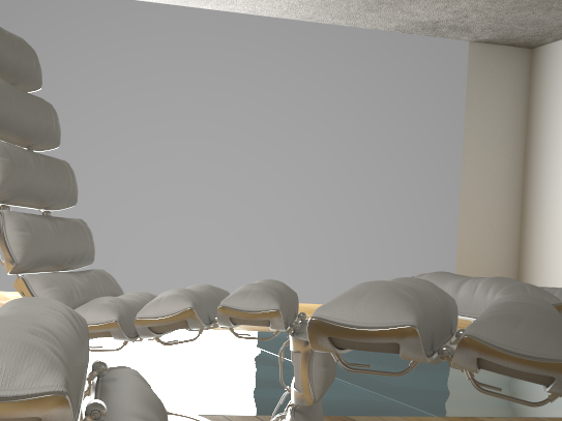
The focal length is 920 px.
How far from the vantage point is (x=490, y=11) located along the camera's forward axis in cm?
761

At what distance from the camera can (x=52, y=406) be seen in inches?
26.5

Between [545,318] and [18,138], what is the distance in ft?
4.71

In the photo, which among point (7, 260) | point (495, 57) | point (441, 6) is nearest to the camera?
point (7, 260)

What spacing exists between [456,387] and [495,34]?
5.55 metres

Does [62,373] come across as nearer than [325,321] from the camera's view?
Yes

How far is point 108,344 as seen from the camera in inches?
157

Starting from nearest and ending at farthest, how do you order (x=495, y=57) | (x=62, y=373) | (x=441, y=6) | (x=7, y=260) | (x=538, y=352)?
1. (x=62, y=373)
2. (x=538, y=352)
3. (x=7, y=260)
4. (x=441, y=6)
5. (x=495, y=57)

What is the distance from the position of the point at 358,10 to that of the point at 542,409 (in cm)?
518

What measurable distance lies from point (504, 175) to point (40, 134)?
706cm

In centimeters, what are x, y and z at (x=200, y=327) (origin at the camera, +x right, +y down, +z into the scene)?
(-16, 23, 182)

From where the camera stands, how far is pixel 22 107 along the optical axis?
2040 mm

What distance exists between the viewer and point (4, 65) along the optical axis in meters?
2.11

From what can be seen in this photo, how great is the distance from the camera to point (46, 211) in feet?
7.26

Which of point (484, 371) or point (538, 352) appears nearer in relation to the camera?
point (538, 352)

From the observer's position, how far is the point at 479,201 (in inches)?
341

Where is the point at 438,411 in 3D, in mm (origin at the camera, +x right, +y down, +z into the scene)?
(479, 616, 2854)

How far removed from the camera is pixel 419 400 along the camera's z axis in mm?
3033

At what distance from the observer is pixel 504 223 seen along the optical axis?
8.75 metres

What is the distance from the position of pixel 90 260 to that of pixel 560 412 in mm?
1626

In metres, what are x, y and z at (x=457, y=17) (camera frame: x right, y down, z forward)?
(1.44, -1.58, 7.80)

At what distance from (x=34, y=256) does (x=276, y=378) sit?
163cm

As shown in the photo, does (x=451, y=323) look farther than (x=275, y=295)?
No
